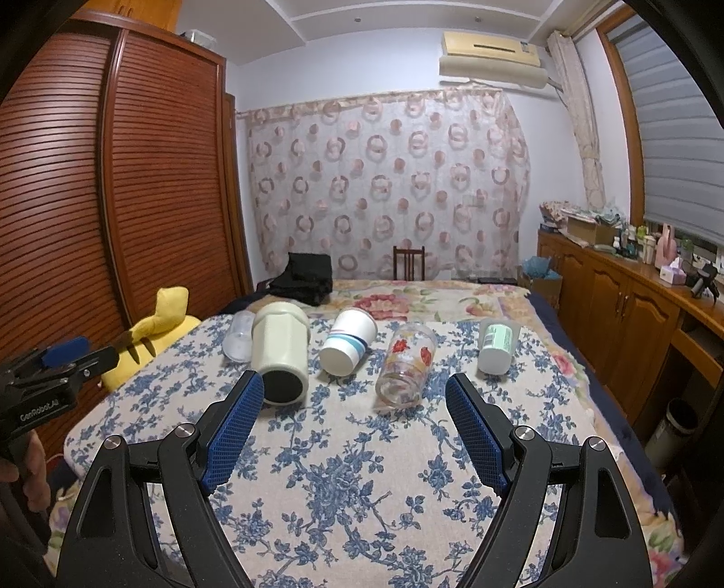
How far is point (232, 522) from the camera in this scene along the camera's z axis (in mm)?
166

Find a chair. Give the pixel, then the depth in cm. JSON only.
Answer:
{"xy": [408, 262], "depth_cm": 215.7}

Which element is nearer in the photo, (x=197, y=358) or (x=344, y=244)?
(x=197, y=358)

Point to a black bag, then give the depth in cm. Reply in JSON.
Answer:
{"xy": [306, 277], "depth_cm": 137.5}

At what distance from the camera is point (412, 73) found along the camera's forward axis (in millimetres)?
1602

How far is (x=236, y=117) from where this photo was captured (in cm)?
193.8

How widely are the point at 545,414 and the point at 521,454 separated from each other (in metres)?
0.273

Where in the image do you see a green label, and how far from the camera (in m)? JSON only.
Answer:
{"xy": [494, 345], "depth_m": 0.326}

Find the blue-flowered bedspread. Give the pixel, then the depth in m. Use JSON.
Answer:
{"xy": [344, 475], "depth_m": 0.223}

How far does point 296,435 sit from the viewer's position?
27.3cm

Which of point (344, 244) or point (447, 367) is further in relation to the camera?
point (344, 244)

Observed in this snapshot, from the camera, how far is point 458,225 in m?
1.983

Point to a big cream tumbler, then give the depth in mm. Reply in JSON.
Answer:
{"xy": [281, 353], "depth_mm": 309}

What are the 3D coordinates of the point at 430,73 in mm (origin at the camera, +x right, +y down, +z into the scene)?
(589, -1765, 1569)

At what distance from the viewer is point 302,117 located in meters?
1.881

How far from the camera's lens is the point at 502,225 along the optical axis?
1.876 m

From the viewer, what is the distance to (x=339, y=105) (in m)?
1.807

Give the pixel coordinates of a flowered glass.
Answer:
(406, 362)

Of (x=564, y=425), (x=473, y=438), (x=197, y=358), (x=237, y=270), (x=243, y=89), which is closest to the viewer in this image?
(x=473, y=438)

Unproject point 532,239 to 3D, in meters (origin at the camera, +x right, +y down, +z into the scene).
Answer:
(1.435, -0.494, 1.884)

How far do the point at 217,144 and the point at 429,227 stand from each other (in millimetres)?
1582

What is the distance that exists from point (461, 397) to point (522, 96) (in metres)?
2.508

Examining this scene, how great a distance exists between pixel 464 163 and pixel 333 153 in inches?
39.59
